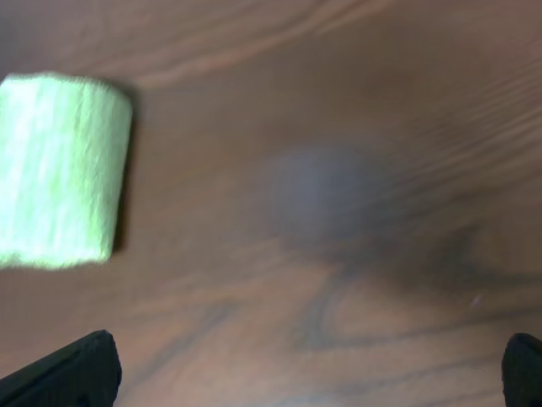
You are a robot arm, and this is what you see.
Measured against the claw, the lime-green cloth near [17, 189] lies left.
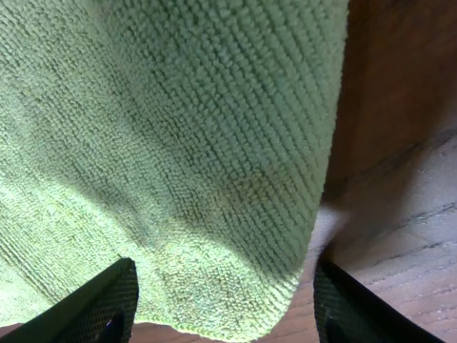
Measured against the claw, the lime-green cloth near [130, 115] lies left.
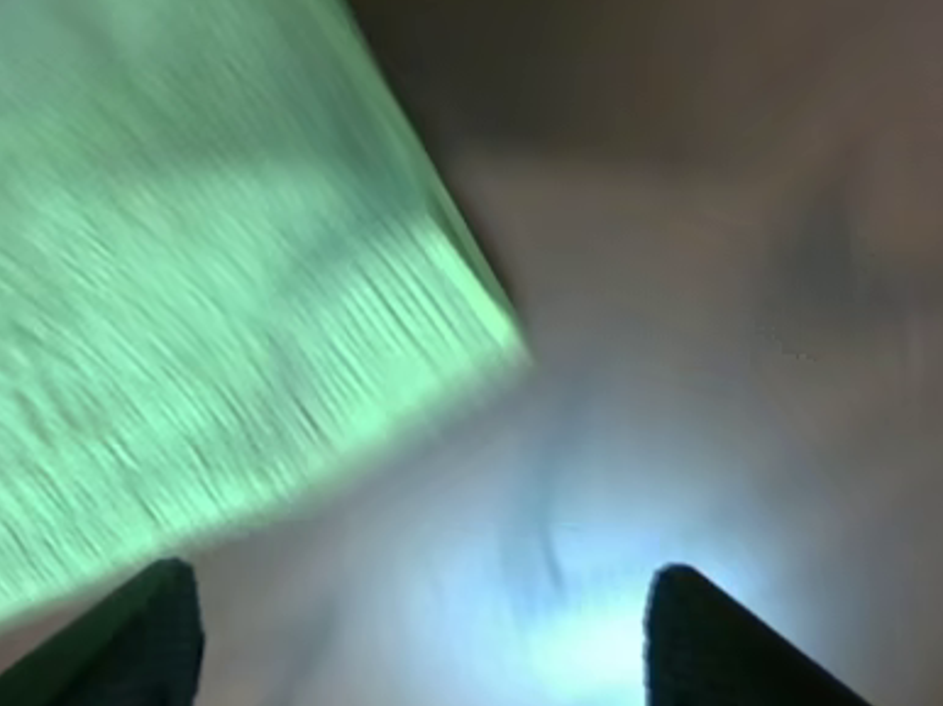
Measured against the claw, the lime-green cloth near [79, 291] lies left.
